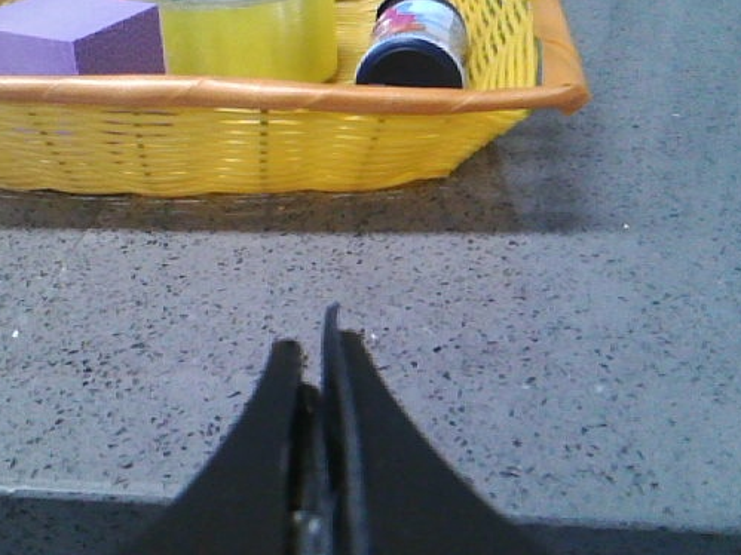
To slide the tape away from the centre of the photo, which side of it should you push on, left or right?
right

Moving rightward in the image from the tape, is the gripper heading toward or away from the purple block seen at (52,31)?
away from

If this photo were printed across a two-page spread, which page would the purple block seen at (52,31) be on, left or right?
left

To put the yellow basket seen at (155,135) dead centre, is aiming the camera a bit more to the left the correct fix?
yes

